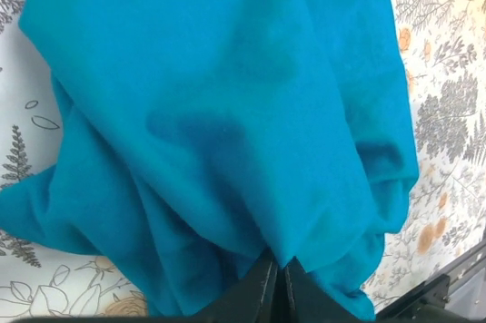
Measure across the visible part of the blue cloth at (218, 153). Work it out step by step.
Real size ≈ 16.6 cm
Edges: (60, 151), (415, 157)
Apparent size = √((415 - 60)² + (157 - 151)²) = 355 px
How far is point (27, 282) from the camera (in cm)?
15.6
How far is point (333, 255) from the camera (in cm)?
15.4
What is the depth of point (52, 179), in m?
0.127
